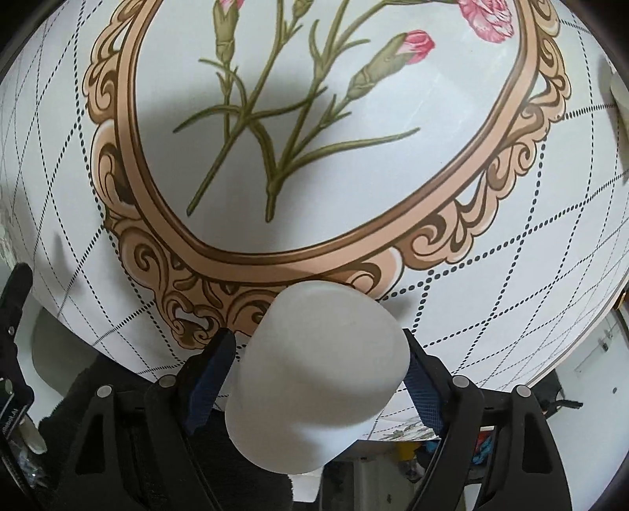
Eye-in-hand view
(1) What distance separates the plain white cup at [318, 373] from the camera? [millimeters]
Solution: Estimated at 78 millimeters.
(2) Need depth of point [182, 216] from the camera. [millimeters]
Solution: It's 98 millimeters away.
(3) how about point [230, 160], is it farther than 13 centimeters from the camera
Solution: No.
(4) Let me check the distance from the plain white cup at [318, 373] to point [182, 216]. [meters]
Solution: Approximately 0.088 meters.
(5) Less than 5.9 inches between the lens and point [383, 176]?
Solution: Yes.
